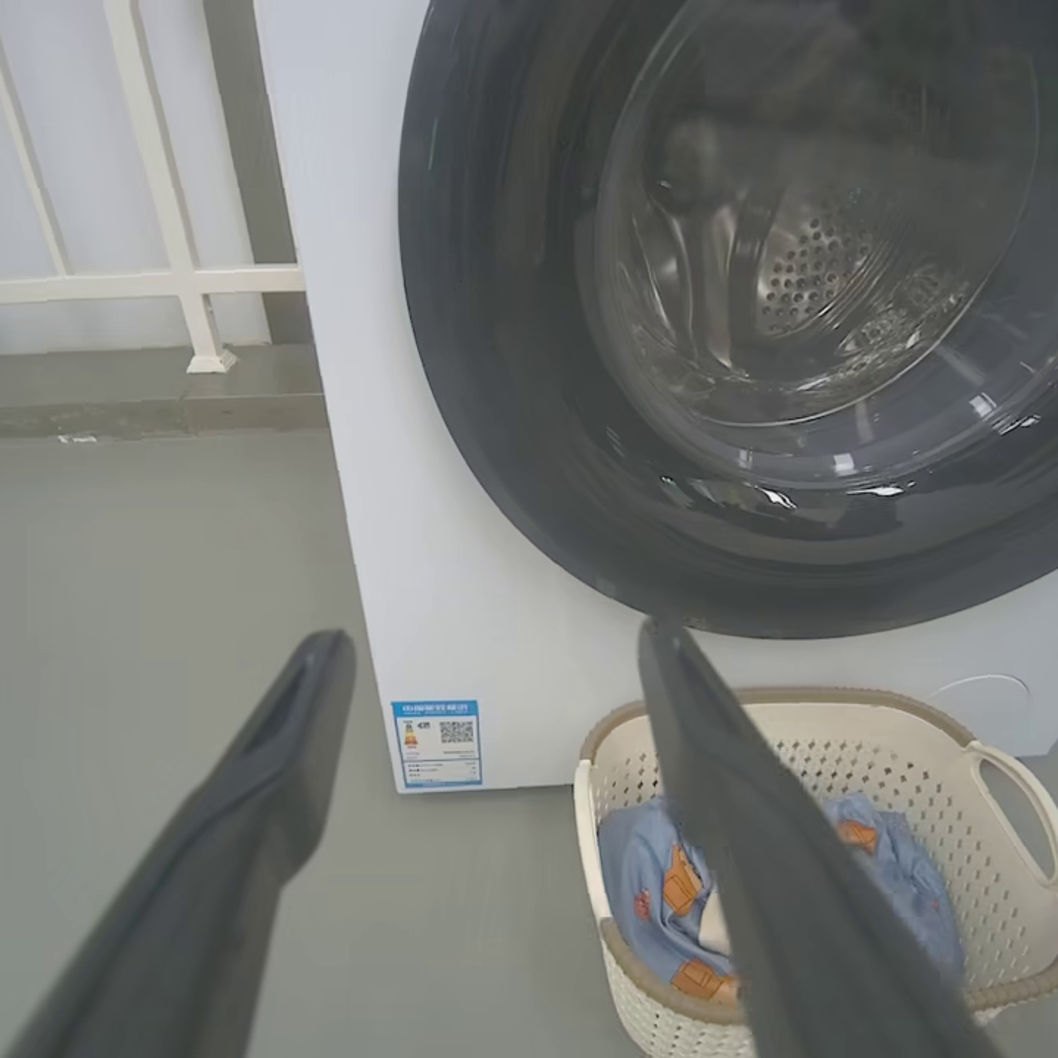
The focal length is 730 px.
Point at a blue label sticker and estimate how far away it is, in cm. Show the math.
Pixel: (435, 725)
Endpoints: (399, 746), (481, 742)
Size in the image = sqrt((481 - 399)^2 + (746 - 742)^2) = 82 px
Actual size ≈ 6.2 cm
Depth = focal length * actual size / size in the image = 730 * 6.2 / 82 = 55.2 cm
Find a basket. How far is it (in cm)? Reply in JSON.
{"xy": [860, 739], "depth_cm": 54.4}
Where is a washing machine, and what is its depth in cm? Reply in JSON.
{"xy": [820, 288], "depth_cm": 43.1}
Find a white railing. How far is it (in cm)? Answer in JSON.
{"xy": [181, 281], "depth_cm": 99.3}
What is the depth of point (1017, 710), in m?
0.58
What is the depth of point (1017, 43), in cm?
34.5
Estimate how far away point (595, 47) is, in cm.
31.1
